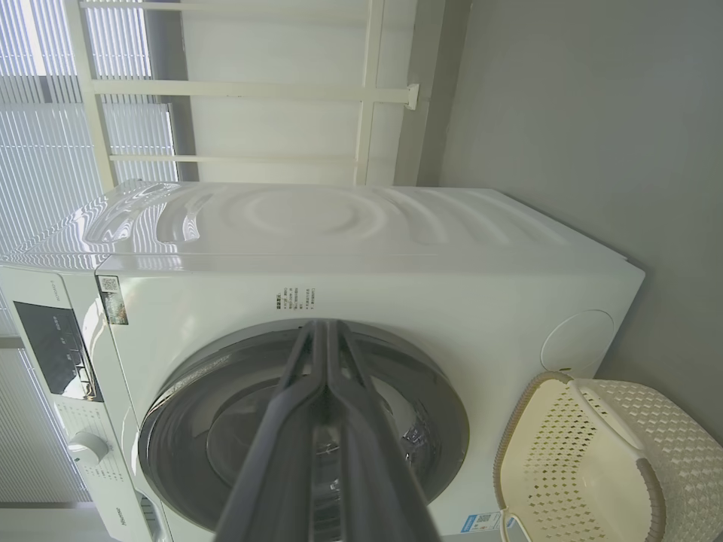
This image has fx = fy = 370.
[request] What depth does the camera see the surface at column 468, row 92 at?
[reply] 975mm
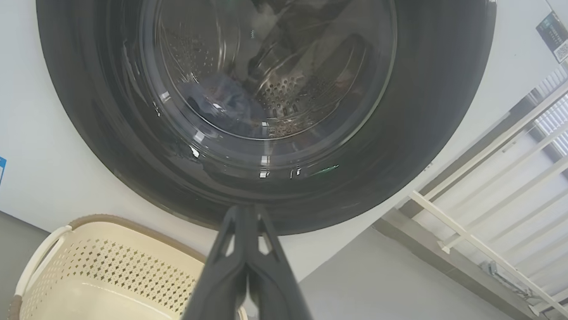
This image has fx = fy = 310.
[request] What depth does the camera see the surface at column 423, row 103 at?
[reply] 366mm
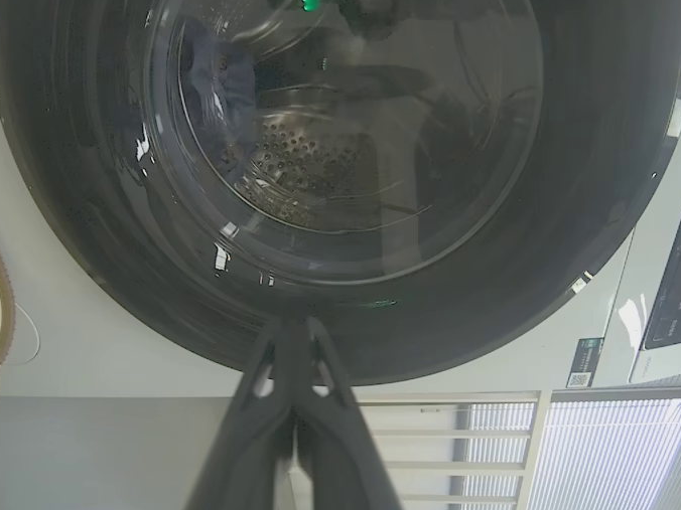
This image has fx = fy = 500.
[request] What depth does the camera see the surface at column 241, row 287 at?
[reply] 426mm
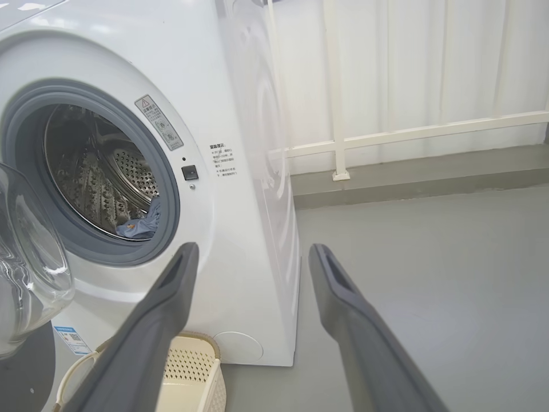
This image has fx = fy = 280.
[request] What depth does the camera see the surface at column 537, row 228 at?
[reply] 855mm
